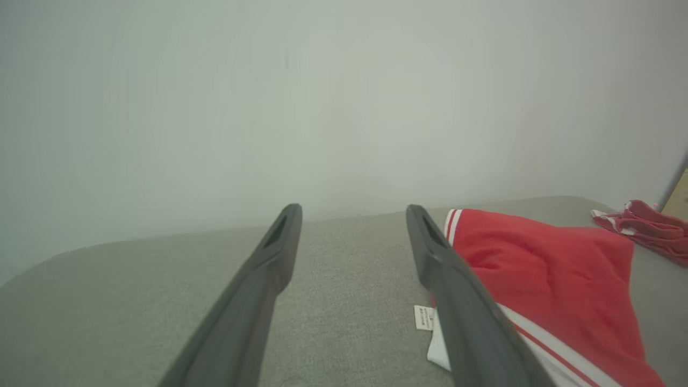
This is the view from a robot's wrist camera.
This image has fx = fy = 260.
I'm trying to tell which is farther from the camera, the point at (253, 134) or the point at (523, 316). the point at (253, 134)
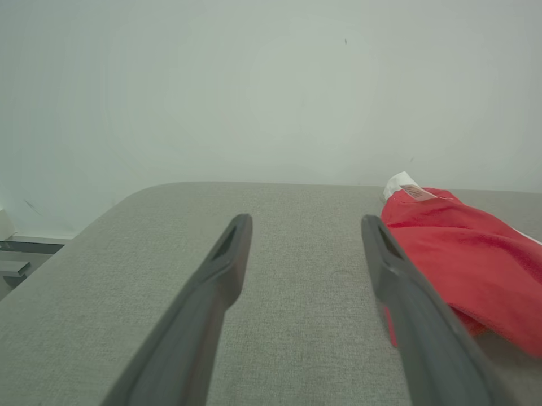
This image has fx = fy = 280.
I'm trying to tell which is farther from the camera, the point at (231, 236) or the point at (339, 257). the point at (339, 257)
